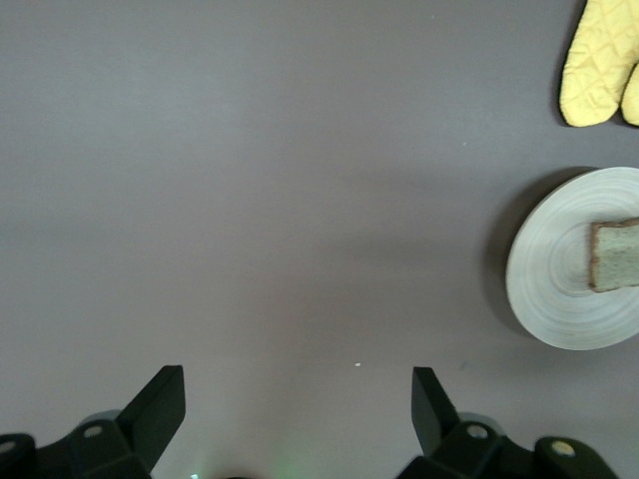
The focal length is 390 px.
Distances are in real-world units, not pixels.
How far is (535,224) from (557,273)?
11.0 centimetres

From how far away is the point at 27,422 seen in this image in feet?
2.089

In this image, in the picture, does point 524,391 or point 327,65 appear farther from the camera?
point 524,391

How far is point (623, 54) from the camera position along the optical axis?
54.4cm

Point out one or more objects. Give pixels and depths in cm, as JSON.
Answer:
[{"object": "plate", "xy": [549, 279], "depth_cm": 62.2}]

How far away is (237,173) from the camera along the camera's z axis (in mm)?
559

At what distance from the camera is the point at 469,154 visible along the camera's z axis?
58.1 centimetres

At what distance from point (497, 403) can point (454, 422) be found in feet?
2.281

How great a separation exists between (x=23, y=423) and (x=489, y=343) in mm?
797

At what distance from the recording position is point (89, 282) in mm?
583

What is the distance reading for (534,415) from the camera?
71.9cm

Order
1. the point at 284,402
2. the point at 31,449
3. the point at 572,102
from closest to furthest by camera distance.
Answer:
the point at 31,449 → the point at 572,102 → the point at 284,402

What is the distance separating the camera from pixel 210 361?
2.082 feet

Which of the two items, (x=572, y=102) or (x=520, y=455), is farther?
(x=572, y=102)

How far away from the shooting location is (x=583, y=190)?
570 mm

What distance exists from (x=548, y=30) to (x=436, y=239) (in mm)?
335

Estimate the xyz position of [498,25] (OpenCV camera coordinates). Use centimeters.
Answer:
(24.6, -30.6, 53.6)

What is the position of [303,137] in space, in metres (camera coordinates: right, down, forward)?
(-0.028, -0.153, 0.554)
